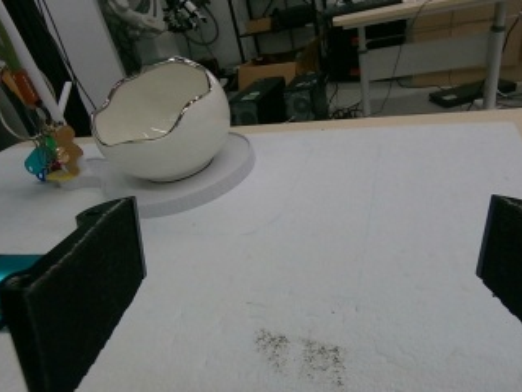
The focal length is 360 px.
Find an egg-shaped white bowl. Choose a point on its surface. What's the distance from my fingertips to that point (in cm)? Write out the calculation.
Where the fingertips would meet: at (300, 222), depth ≈ 11.2 cm
Egg-shaped white bowl: at (160, 120), depth ≈ 39.8 cm
Forward = object depth - fingertip depth = 39.8 - 11.2 = 28.6 cm
Right of the fingertips ≈ -13.4 cm
Down from the fingertips ≈ -9.4 cm
Straight-line distance = √(forward² + right² + down²) = √(28.6² + (-13.4)² + (-9.4)²) = 33.0 cm
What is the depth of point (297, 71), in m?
2.492
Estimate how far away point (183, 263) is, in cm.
26.5
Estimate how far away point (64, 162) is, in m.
0.403
